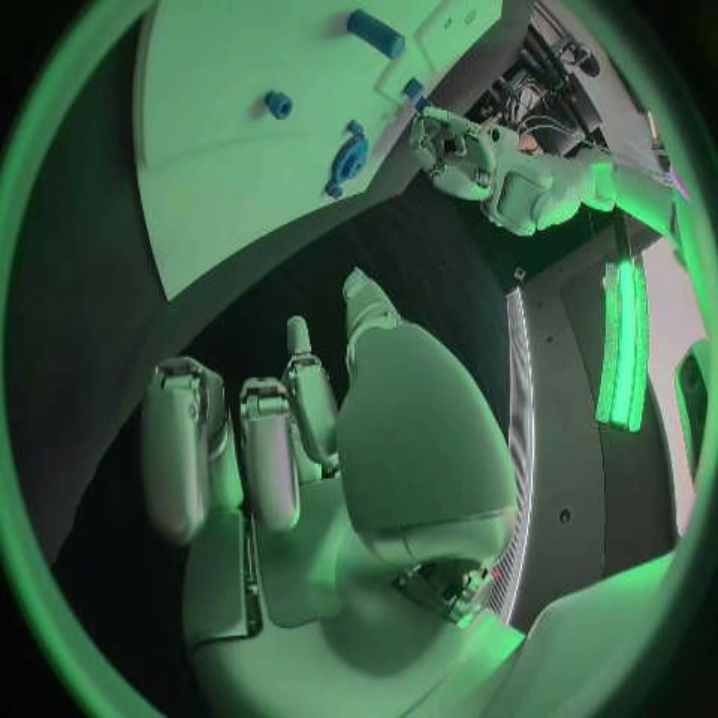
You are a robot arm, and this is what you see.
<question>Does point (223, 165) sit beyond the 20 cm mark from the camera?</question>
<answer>No</answer>
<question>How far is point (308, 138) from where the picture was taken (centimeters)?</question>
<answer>14.6 cm</answer>
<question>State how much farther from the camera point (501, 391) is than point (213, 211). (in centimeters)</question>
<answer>154.4 cm</answer>
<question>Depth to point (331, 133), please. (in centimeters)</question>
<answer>16.4 cm</answer>
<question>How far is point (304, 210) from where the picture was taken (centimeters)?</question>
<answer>24.9 cm</answer>
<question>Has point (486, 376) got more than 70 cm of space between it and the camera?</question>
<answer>Yes</answer>
